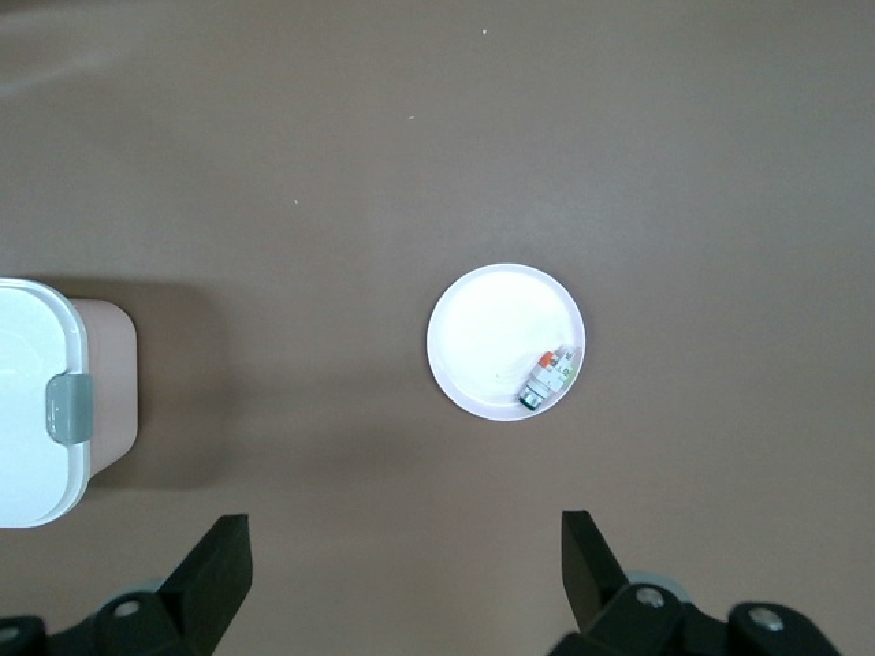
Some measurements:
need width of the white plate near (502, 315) ~18.3cm.
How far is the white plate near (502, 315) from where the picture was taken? ~62.8cm.
